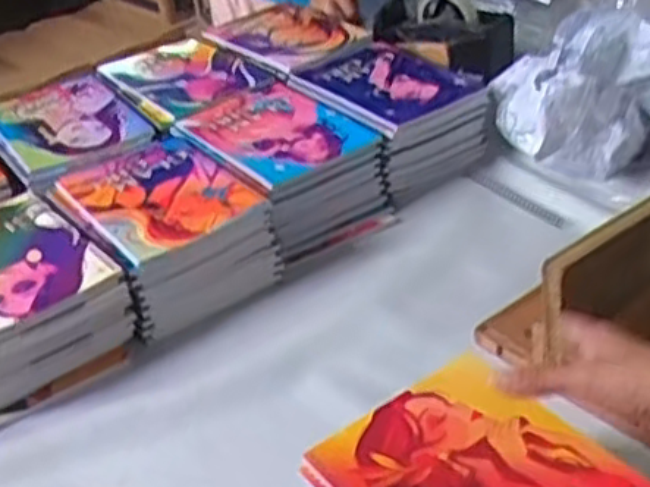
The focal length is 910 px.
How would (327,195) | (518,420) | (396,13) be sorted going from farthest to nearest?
(396,13)
(327,195)
(518,420)

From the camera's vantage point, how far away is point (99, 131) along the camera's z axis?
103.0 cm

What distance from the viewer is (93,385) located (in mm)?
824

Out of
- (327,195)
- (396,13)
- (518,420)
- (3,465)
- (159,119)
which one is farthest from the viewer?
(396,13)

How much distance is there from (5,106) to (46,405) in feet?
1.43

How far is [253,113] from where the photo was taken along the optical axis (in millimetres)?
1029

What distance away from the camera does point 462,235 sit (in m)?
0.96

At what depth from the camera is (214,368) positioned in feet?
2.65

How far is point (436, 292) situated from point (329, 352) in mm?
149

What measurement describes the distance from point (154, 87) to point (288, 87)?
0.17m

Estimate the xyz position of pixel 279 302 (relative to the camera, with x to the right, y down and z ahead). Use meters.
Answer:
(-0.044, 0.058, 0.888)

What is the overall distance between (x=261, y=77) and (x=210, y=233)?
319 mm

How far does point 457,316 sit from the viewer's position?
2.925ft

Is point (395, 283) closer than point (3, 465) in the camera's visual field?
No

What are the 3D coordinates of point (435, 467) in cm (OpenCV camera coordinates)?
(6.8, 13.8, 56.2)

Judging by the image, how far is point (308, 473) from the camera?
1.891ft

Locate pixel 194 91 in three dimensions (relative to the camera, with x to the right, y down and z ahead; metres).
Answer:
(-0.155, -0.181, 1.091)

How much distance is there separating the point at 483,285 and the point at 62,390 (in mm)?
413

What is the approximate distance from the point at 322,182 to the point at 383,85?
7.20 inches

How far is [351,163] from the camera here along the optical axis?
0.95 meters

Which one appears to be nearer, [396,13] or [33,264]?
[33,264]

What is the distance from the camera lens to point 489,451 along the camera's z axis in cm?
56.6

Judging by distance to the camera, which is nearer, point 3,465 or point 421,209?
point 3,465
